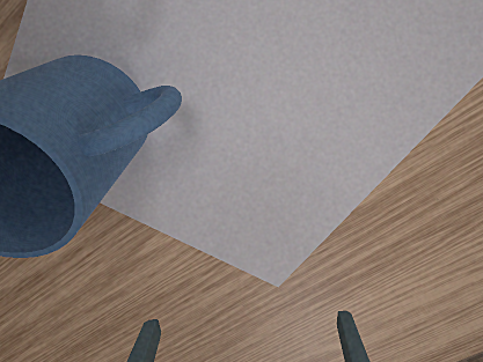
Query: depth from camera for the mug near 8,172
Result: About 19.1cm.
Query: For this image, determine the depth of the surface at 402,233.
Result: Maybe 25.8cm.
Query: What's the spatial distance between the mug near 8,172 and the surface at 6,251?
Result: That's roughly 5.1cm.
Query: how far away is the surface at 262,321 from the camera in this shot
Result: I'd estimate 32.0cm.
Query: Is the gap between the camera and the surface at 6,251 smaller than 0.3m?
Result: yes
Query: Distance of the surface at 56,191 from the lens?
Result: I'd estimate 20.0cm.
